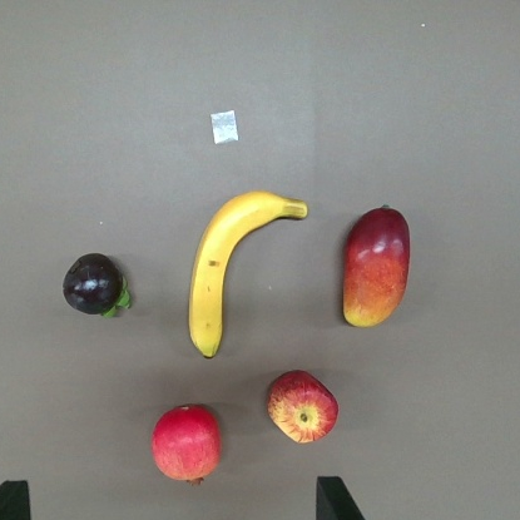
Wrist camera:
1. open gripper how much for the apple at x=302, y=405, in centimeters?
7.5 cm, roughly.
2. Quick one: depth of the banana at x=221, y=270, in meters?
Depth: 0.494 m.
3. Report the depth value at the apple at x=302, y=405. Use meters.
Maybe 0.488 m.
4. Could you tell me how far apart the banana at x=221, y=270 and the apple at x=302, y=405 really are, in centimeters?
It's about 15.9 cm.
